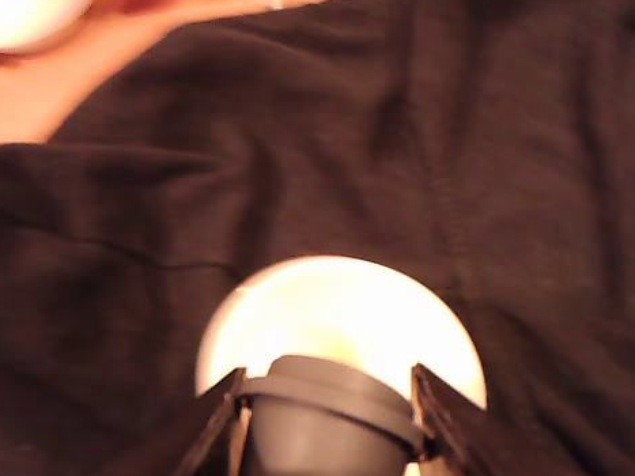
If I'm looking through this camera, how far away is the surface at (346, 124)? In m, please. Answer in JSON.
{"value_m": 0.305}

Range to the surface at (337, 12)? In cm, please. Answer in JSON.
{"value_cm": 32.7}

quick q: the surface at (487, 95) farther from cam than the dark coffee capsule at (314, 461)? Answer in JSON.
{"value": true}

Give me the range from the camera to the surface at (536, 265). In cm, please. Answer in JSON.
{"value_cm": 28.6}

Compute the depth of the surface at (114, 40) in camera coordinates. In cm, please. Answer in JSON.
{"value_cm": 31.6}

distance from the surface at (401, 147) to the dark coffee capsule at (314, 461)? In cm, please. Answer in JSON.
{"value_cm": 22.5}

